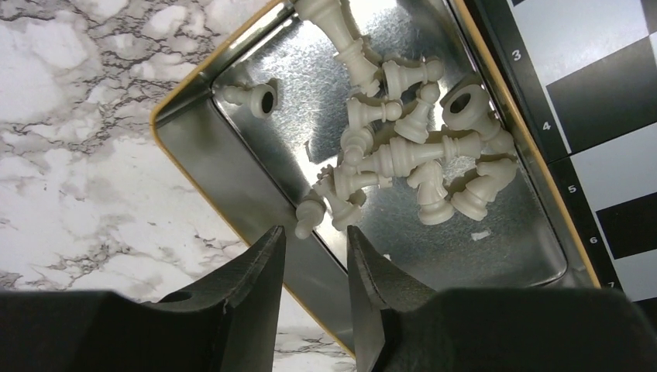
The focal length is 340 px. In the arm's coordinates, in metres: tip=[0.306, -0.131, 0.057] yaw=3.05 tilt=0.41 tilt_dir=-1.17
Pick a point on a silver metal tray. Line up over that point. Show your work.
Silver metal tray: pixel (252, 159)
Spot straight below the gripper: (328, 199)
Error right in the image ~ -0.043 m
Error up in the image ~ 0.015 m
Image right, in the arm's axes = (cos(yaw), sin(yaw)) = (cos(3.05), sin(3.05)) = (-0.996, 0.091)
Image up, in the arm's axes = (-sin(yaw), cos(yaw)) = (-0.091, -0.996)
Move = error right * image right + error up * image up = -0.043 * (-0.996, 0.091) + 0.015 * (-0.091, -0.996) = (0.041, -0.019) m
Target = tip + move = (0.306, -0.131) + (0.041, -0.019) = (0.347, -0.150) m
Distance to move = sqrt(0.041**2 + (-0.019)**2) = 0.045 m
Lined up to begin with (within 0.02 m)? 0.045 >= 0.02, so no
